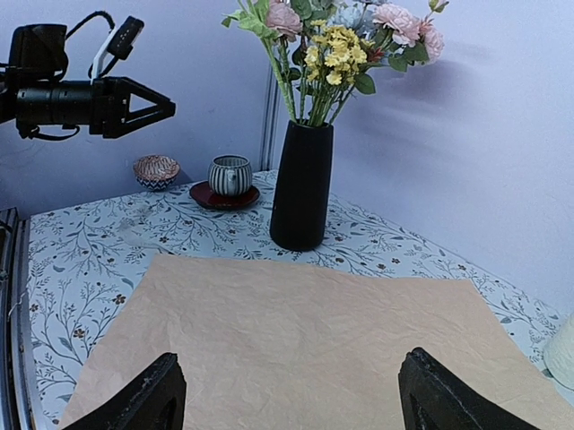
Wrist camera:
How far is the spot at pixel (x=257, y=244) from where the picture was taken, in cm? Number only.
52.8
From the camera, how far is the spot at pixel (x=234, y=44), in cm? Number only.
73.3
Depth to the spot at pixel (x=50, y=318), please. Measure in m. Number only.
0.290
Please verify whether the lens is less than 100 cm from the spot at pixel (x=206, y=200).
yes
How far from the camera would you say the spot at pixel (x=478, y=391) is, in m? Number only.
0.268
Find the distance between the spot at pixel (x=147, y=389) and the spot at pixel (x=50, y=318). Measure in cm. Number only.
35.3
